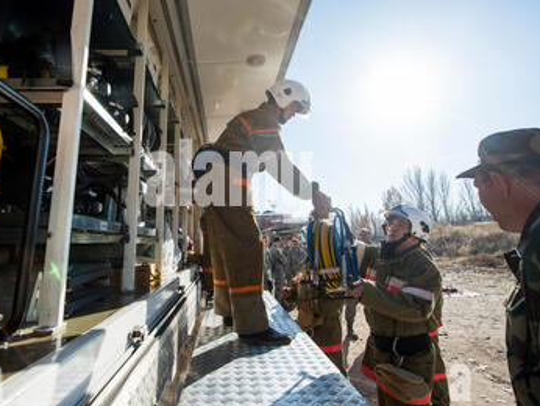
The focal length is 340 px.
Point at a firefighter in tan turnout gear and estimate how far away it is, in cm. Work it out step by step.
Pixel: (239, 211)
Endpoints: (239, 336), (277, 83)
Apparent size = sqrt((277 - 239)**2 + (336 - 83)**2) = 256 px
True size ~ 156.0 cm
Depth = focal length * true size / apparent size = 340 * 156.0 / 256 = 207.2 cm
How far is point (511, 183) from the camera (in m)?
1.612
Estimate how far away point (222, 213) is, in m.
2.072
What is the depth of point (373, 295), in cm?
275.0
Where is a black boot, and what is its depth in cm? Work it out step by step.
Pixel: (266, 338)
Endpoints: (239, 336), (291, 339)
Apparent size = sqrt((291 - 239)**2 + (339 - 336)**2) = 52 px
True size ~ 29.7 cm
Depth = focal length * true size / apparent size = 340 * 29.7 / 52 = 194.2 cm
